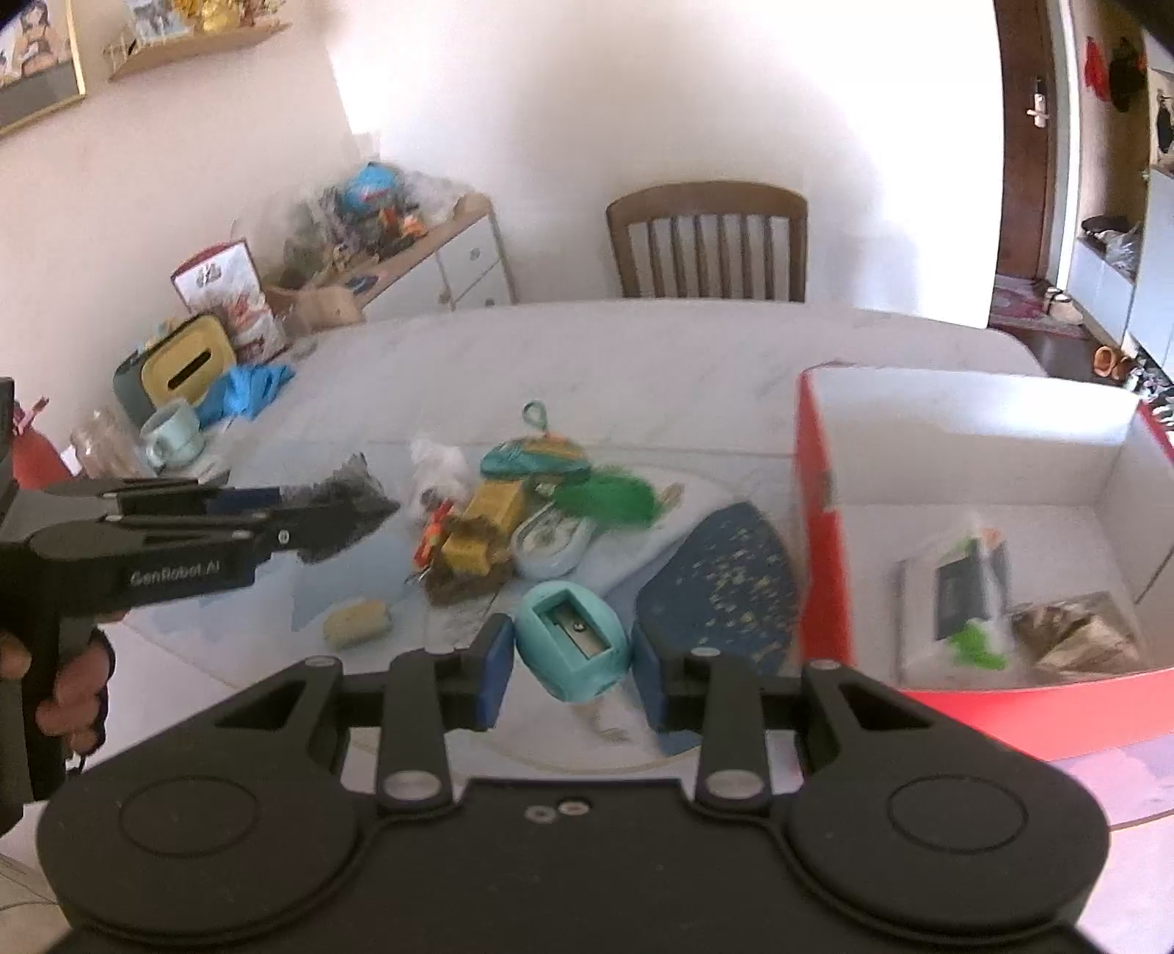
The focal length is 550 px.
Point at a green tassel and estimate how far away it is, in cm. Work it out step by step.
Location: (617, 498)
Edge pixels: (552, 497), (658, 497)
Size in pixels = 658 - 552 = 106 px
Physical size ≈ 7.7 cm
Depth = focal length × physical size / size in pixels = 550 × 7.7 / 106 = 40.0 cm
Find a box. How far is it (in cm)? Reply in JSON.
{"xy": [902, 468], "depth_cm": 32.5}
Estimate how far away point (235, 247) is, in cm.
69.2
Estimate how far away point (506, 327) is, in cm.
68.0
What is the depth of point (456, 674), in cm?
9.8
